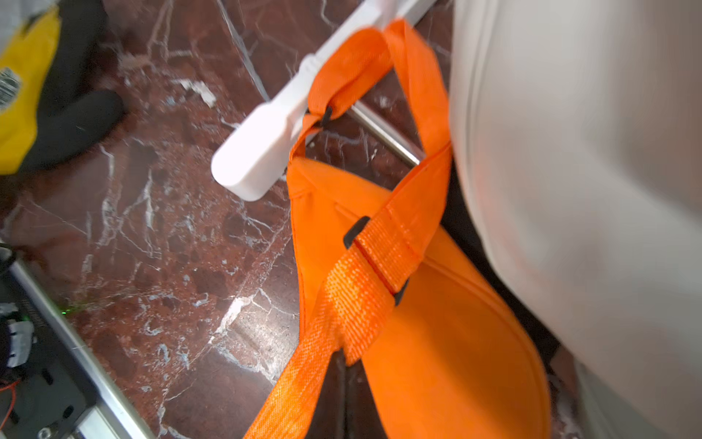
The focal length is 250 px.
Determine whether point (162,98) is located at a distance greater than 0.1 m from the camera. (yes/no)
Yes.
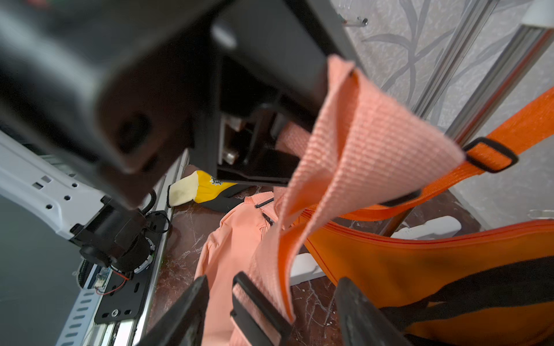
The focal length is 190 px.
Determine whether point (129,242) is located at a distance greater than 0.2 m from the camera. (yes/no)
Yes.
